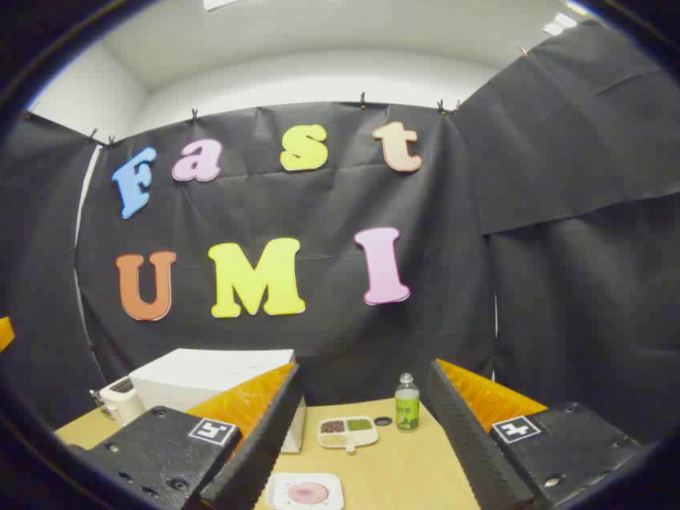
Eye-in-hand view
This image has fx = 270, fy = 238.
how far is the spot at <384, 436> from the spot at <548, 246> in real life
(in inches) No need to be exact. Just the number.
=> 31
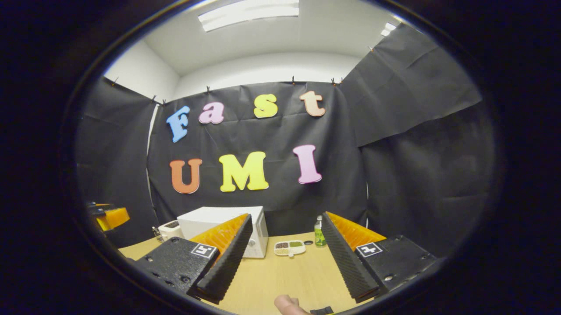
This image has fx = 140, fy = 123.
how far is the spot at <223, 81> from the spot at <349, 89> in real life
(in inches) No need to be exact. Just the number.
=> 62
